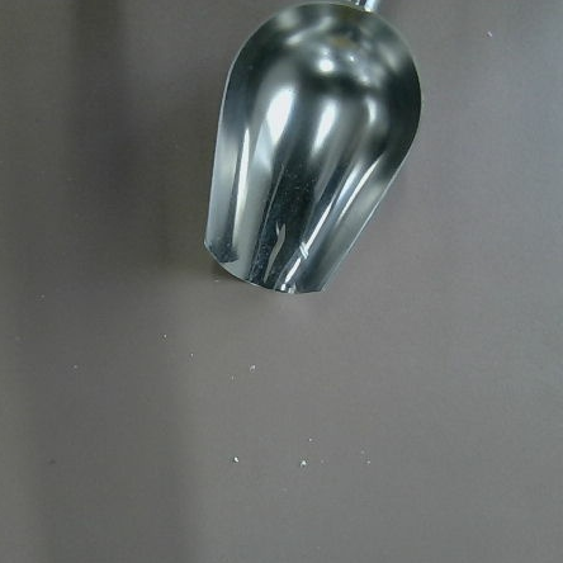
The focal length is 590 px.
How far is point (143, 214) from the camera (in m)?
0.327
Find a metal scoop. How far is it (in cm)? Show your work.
Pixel: (310, 146)
Edges: (216, 131), (406, 156)
Apparent size = √((406 - 216)² + (156 - 131)²) = 192 px
Physical size ≈ 9.5 cm
Depth = focal length · physical size / apparent size = 590 · 9.5 / 192 = 29.2 cm
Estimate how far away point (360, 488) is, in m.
0.344
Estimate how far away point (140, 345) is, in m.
0.334
